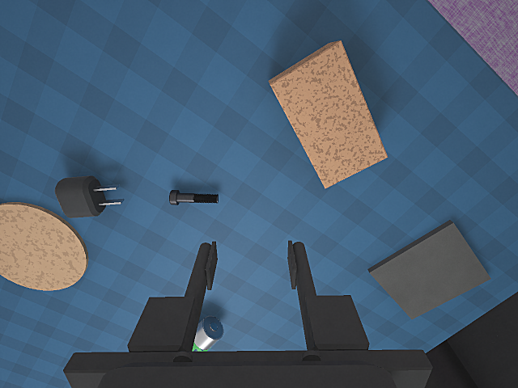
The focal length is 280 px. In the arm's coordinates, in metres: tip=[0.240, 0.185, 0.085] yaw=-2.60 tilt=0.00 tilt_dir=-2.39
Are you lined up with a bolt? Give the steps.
Bolt: pixel (191, 198)
Going straight down, the gripper lands at: (254, 170)
Error right in the picture ≈ -0.050 m
Error up in the picture ≈ -0.020 m
Picture right, in the arm's axes = (cos(yaw), sin(yaw)) = (cos(-2.60), sin(-2.60)) = (-0.857, -0.516)
Picture up, in the arm's axes = (-sin(yaw), cos(yaw)) = (0.516, -0.857)
Move = error right × picture right + error up × picture up = -0.050 × (-0.857, -0.516) + (-0.020) × (0.516, -0.857) = (0.033, 0.043) m
New position = tip + move = (0.240, 0.185) + (0.033, 0.043) = (0.273, 0.228) m
Length of the move = √(0.033² + 0.043²) = 0.054 m
Lined up (within 0.02 m)? 0.054 ≥ 0.02, so no
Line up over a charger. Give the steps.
Charger: pixel (83, 196)
Going straight down, the gripper lands at: (254, 170)
Error right in the picture ≈ -0.128 m
Error up in the picture ≈ -0.012 m
Picture right, in the arm's axes = (cos(yaw), sin(yaw)) = (cos(-2.60), sin(-2.60)) = (-0.857, -0.516)
Picture up, in the arm's axes = (-sin(yaw), cos(yaw)) = (0.516, -0.857)
Move = error right × picture right + error up × picture up = -0.128 × (-0.857, -0.516) + (-0.012) × (0.516, -0.857) = (0.104, 0.076) m
New position = tip + move = (0.240, 0.185) + (0.104, 0.076) = (0.344, 0.261) m
Length of the move = √(0.104² + 0.076²) = 0.129 m
Lined up already (within 0.02 m)? 0.129 ≥ 0.02, so no
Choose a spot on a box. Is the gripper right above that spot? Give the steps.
Box: pixel (329, 114)
Going straight down, the gripper lands at: (254, 170)
Error right in the picture ≈ 0.049 m
Error up in the picture ≈ 0.050 m
Picture right, in the arm's axes = (cos(yaw), sin(yaw)) = (cos(-2.60), sin(-2.60)) = (-0.857, -0.516)
Picture up, in the arm's axes = (-sin(yaw), cos(yaw)) = (0.516, -0.857)
Move = error right × picture right + error up × picture up = 0.049 × (-0.857, -0.516) + 0.050 × (0.516, -0.857) = (-0.016, -0.068) m
New position = tip + move = (0.240, 0.185) + (-0.016, -0.068) = (0.224, 0.117) m
Length of the move = √((-0.016)² + (-0.068)²) = 0.070 m
Lined up (within 0.02 m)? 0.070 ≥ 0.02, so no
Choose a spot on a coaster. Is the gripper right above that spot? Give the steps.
Coaster: pixel (40, 248)
Going straight down, the gripper lands at: (254, 170)
Error right in the picture ≈ -0.195 m
Error up in the picture ≈ -0.073 m
Picture right, in the arm's axes = (cos(yaw), sin(yaw)) = (cos(-2.60), sin(-2.60)) = (-0.857, -0.516)
Picture up, in the arm's axes = (-sin(yaw), cos(yaw)) = (0.516, -0.857)
Move = error right × picture right + error up × picture up = -0.195 × (-0.857, -0.516) + (-0.073) × (0.516, -0.857) = (0.129, 0.163) m
New position = tip + move = (0.240, 0.185) + (0.129, 0.163) = (0.369, 0.348) m
Length of the move = √(0.129² + 0.163²) = 0.208 m
Lined up (within 0.02 m)? 0.208 ≥ 0.02, so no
